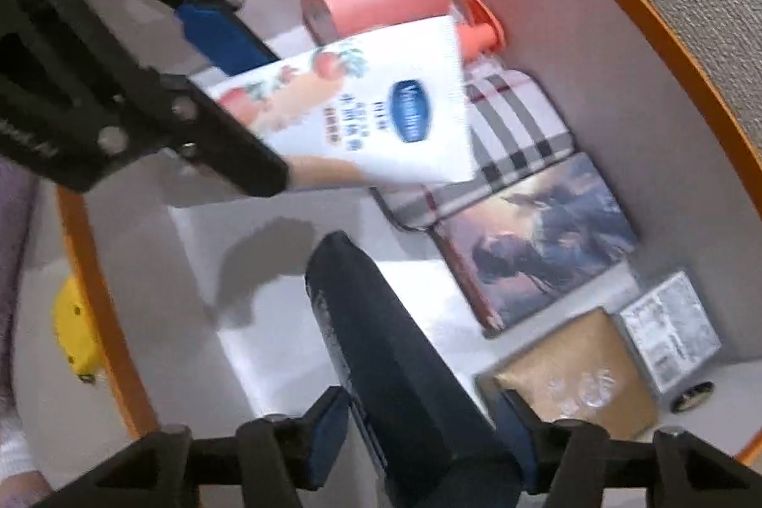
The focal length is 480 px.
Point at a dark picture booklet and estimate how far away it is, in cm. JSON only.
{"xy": [554, 230], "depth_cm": 23.1}
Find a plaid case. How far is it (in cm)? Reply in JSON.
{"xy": [519, 133], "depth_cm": 24.2}
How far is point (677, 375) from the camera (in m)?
0.203
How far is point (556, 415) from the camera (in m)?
0.196
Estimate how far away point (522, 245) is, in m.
0.230
